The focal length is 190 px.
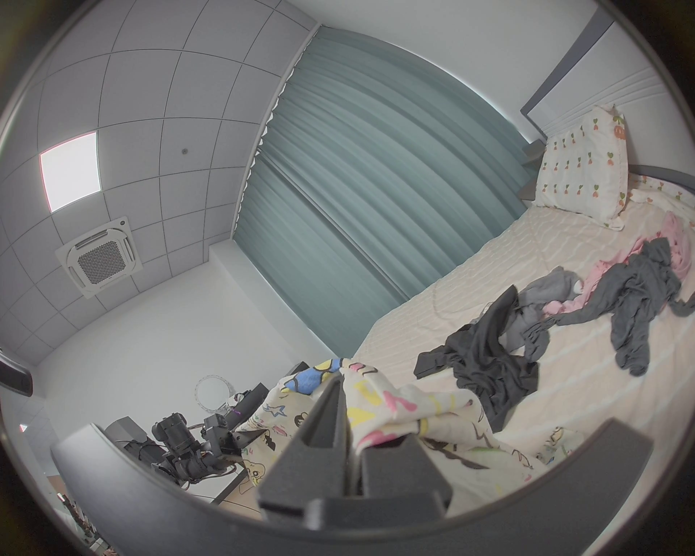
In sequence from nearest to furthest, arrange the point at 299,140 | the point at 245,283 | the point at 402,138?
the point at 402,138
the point at 299,140
the point at 245,283

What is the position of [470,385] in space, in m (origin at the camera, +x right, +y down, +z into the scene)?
(0.313, 0.273, 0.384)

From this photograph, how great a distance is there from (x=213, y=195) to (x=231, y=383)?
8.388ft

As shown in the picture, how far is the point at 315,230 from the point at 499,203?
1.771 metres

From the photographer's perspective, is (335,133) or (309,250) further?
(309,250)

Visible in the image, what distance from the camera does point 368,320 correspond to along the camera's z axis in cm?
223.4

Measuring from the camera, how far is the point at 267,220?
94.13 inches

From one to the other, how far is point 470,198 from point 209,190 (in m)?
2.850

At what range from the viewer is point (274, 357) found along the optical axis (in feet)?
8.707

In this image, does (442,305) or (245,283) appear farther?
(245,283)

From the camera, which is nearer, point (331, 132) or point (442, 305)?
point (442, 305)

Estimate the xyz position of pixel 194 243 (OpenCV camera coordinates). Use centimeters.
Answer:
(-234.3, -54.3, 236.4)

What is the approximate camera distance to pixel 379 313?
2.095 metres

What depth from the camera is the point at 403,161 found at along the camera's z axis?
133.9cm

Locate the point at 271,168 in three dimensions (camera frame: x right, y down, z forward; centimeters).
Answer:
(-91.9, -133.6, 199.6)

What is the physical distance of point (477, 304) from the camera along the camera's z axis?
0.683m

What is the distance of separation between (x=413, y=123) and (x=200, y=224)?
113.26 inches

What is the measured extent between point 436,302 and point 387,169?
1.139 metres

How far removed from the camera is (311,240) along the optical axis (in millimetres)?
2149

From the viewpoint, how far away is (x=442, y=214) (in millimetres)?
1373

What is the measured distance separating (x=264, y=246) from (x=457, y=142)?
8.667 ft

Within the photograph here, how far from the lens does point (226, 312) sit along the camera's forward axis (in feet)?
8.622

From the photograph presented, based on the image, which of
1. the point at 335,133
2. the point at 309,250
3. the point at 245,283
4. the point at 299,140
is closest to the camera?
the point at 335,133
